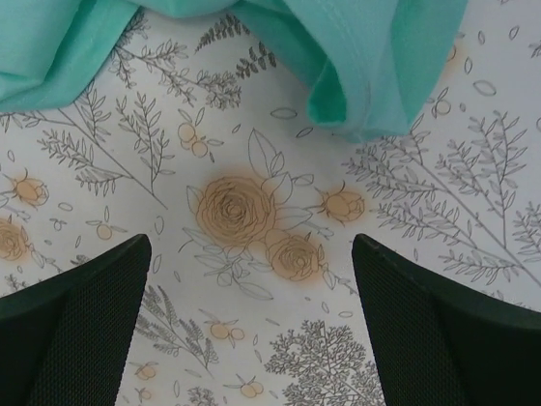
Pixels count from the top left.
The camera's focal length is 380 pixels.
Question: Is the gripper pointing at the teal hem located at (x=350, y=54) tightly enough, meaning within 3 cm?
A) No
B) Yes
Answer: A

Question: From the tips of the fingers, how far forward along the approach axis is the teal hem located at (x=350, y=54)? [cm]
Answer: 4 cm.

